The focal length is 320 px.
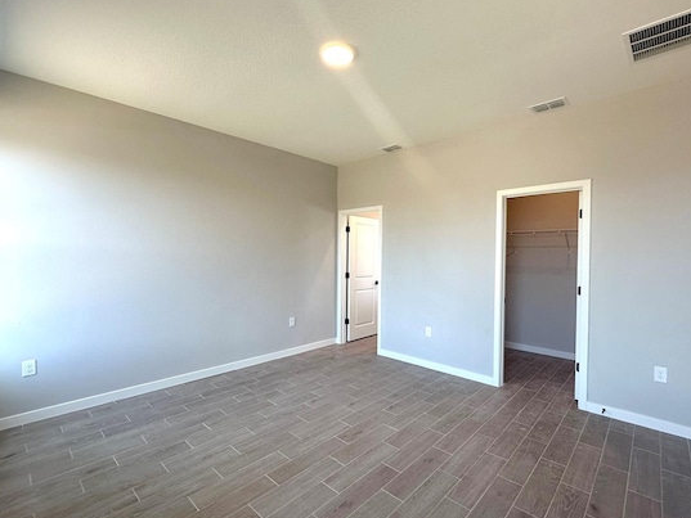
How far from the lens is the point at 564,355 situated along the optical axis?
14.5 ft

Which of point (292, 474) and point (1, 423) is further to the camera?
point (1, 423)

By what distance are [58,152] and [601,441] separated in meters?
5.06

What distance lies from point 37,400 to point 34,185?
5.93 feet

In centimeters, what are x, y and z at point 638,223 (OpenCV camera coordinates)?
(251, -31, 263)

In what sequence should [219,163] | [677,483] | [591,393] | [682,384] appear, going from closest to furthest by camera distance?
[677,483]
[682,384]
[591,393]
[219,163]

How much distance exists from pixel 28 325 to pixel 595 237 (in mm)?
4965

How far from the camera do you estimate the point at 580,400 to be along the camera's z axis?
292cm

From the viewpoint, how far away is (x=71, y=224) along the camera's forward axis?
3.00 m

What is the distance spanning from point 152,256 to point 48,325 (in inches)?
38.7

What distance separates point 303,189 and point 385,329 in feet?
7.76

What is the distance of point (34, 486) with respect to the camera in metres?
2.09

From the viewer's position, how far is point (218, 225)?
3.92 metres

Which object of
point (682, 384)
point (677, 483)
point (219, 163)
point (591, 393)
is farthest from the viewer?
point (219, 163)

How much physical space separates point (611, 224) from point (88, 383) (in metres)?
4.96

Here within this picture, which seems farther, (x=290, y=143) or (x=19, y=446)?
(x=290, y=143)

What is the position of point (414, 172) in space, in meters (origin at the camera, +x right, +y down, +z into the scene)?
(0.94, -1.14, 4.24)

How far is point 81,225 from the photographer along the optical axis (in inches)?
120

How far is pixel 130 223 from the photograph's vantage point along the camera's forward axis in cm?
332

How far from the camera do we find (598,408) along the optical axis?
283 centimetres

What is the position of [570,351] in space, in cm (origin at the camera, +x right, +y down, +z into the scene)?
(317, 129, 437)

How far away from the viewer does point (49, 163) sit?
2.89 meters

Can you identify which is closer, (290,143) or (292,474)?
(292,474)
